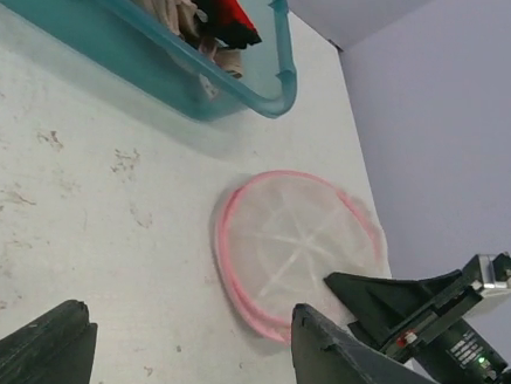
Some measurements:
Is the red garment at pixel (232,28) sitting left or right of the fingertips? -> Right.
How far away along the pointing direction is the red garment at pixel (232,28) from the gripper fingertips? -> Approx. 37.5 cm.
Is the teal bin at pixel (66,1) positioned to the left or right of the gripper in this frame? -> Left.
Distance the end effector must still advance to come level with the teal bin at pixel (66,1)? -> Approx. 28.8 cm.
